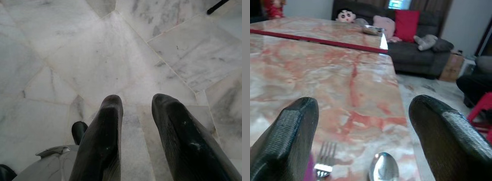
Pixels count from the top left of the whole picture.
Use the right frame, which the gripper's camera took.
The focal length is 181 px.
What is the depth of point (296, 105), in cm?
8.1
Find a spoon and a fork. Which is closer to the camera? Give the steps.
Spoon: at (384, 177), depth ≈ 24.0 cm
Fork: at (325, 159), depth ≈ 26.5 cm
Depths: 24.0 < 26.5
Closer to the camera: spoon
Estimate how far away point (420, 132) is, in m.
0.092
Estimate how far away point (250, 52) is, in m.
0.646
